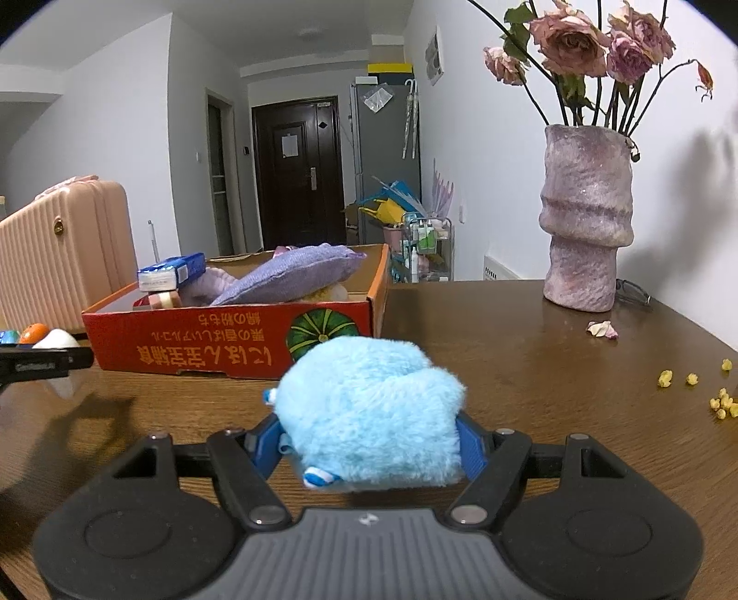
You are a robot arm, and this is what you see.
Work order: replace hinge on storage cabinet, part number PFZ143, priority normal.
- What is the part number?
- The part number is PFZ143.
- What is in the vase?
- Some drooping pink roses are in the vase.
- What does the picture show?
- A gripper holds a fluffy light blue object over a wooden table with a red box, a suitcase and a vase of flowers, in a room with a dark door.
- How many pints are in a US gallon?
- There are 8 pints in a US gallon.
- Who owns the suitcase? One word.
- Unknown
- I need the width of the light blue plush toy at <369, 411>. I need it in cm. Don't use digits.
- Seven centimetres.
